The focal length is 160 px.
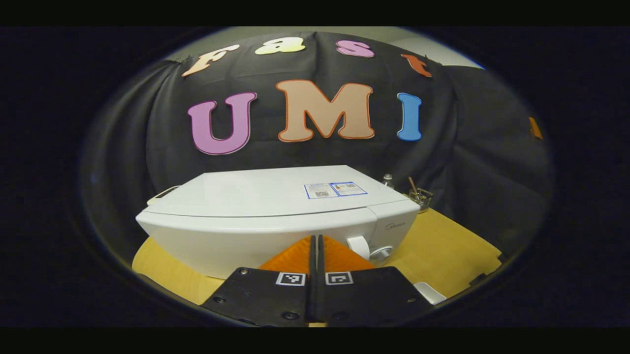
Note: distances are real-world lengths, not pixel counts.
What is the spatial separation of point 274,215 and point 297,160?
0.427m

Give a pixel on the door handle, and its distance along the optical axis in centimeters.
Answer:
[358, 245], 15.1 centimeters

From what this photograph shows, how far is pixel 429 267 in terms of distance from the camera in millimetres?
257

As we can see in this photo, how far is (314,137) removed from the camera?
0.545 m

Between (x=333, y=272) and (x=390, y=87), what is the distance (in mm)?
706

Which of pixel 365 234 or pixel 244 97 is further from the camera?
pixel 244 97

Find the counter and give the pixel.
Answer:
[453, 245]

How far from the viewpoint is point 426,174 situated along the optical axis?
2.034ft

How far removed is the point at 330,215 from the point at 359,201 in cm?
5.1

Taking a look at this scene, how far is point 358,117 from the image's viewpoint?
535 mm

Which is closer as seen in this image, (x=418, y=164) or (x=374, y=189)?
(x=374, y=189)

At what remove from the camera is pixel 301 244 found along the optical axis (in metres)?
0.124

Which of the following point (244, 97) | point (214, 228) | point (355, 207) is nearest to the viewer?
point (214, 228)

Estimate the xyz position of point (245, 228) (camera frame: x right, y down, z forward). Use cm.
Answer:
(-6.7, 5.3, 13.4)

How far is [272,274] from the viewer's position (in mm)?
71

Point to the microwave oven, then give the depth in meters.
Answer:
(275,217), 0.156 meters

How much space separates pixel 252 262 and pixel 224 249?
0.039m

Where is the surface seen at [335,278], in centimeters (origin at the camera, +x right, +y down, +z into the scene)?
(1.1, 6.0, 6.8)

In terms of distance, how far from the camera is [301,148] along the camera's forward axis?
0.554 m

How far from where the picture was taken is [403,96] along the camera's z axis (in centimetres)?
48.5
